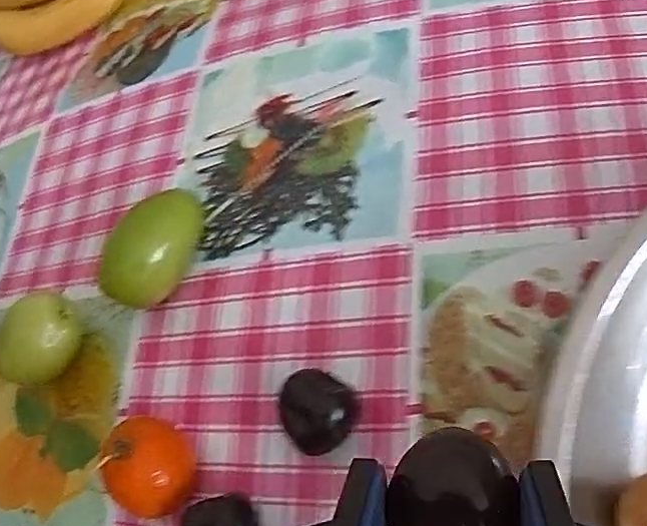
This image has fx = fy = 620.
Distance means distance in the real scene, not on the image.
Straight-line distance, point <602, 177> to point <53, 214>: 0.288 m.
The distance from the camera to point <602, 177> is 0.209 m.
Measured from the camera, point <53, 214> sits behind point <553, 419> by 0.186 m.
Point <304, 59> lies at roughly 0.299 m from the camera.
The camera sees point <468, 398> at a depth of 0.194 m.
Along the camera's viewing axis, point <365, 446> is 0.201 m out.
From the look of it, point <291, 508> is 0.201 m from the camera.
